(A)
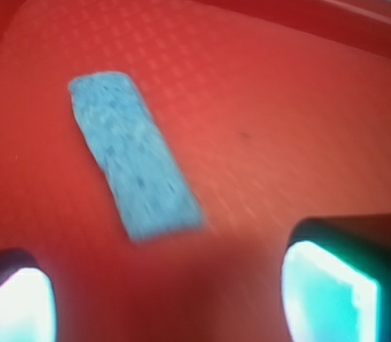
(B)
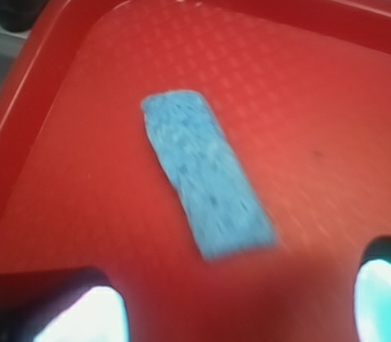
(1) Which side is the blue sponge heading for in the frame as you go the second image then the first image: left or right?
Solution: Left
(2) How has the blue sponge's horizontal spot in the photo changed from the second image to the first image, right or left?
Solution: Left
